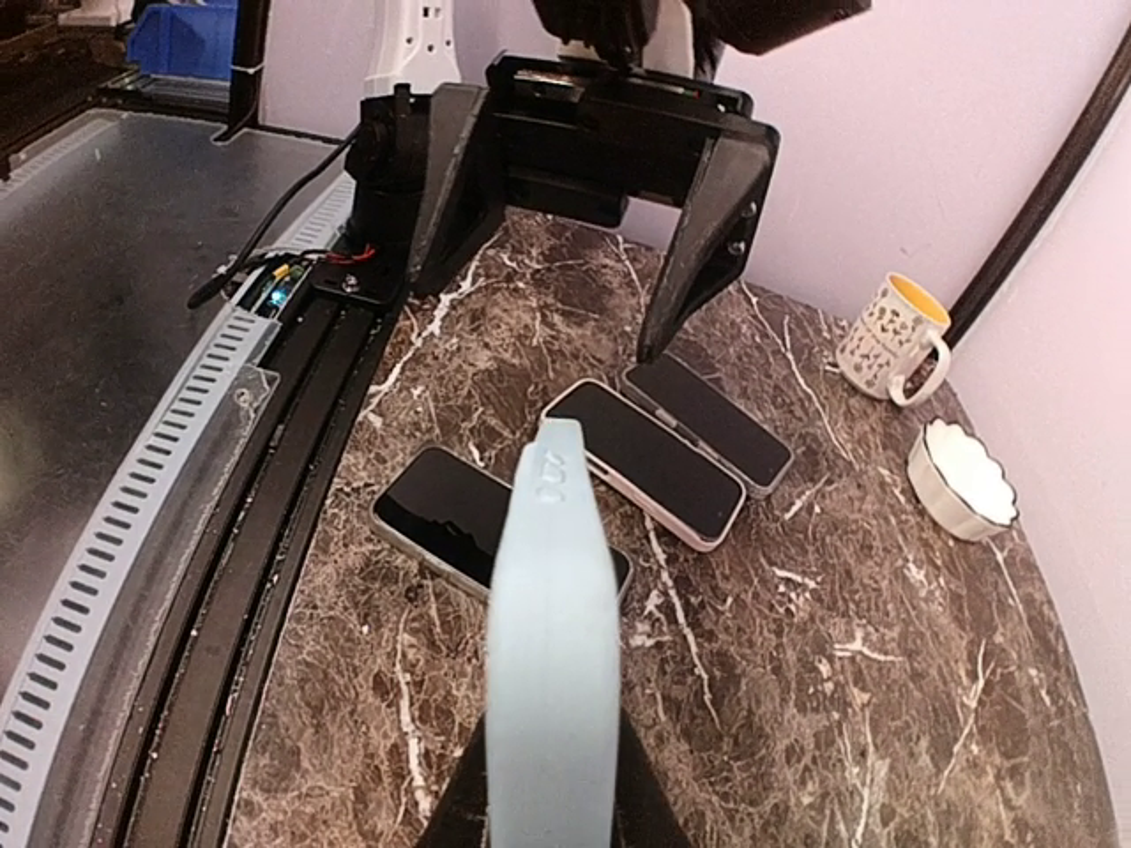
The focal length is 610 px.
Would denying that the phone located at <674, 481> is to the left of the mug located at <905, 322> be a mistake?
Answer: yes
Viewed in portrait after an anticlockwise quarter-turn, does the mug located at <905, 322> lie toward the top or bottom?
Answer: top
